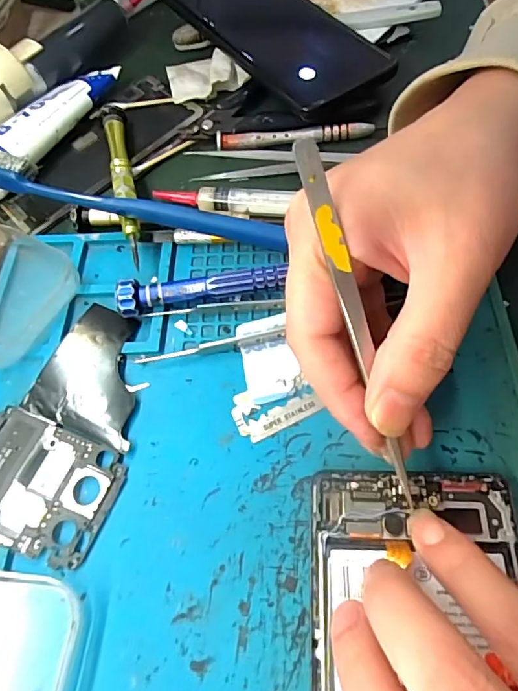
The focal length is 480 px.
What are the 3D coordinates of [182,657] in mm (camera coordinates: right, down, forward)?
(-25, 103, 182)

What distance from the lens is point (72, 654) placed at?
18.5 cm

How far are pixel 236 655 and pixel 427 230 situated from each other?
0.156 m

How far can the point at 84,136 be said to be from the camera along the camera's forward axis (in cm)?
29.0

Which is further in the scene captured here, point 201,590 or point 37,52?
point 37,52

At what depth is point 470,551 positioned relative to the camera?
6.52 inches

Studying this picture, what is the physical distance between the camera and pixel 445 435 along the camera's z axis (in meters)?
0.201

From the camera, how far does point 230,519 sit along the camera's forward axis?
0.650 ft

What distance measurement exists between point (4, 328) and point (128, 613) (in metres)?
0.137

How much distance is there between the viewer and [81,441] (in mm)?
212

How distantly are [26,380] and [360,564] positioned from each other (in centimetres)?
16.0

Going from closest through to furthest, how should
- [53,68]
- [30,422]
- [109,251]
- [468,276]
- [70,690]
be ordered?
[468,276]
[70,690]
[30,422]
[109,251]
[53,68]

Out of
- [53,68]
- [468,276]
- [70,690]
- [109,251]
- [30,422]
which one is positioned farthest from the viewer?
[53,68]

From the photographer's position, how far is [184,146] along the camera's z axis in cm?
27.5

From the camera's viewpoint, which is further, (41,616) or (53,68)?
(53,68)

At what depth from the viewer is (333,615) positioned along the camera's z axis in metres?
0.173

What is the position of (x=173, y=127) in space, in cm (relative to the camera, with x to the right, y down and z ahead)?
(-5.3, -13.9, 28.8)

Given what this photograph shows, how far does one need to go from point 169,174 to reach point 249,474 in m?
0.175

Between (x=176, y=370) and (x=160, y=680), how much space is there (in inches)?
4.32

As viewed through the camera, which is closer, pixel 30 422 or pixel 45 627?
pixel 45 627

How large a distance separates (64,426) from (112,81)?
0.717 feet

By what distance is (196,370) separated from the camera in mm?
224

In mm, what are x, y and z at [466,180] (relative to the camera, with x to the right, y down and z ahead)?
(67, -54, 146)
